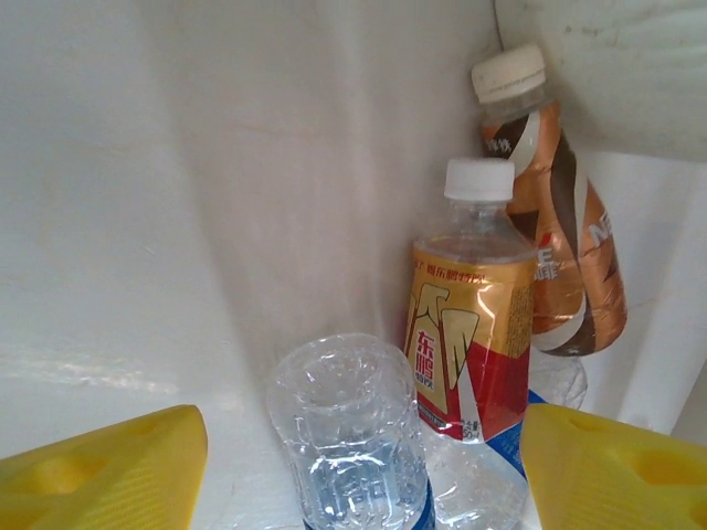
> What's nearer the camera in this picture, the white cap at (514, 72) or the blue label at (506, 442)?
the white cap
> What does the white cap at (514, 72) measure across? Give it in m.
~0.021m
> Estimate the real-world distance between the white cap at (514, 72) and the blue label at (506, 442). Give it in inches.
~7.5in
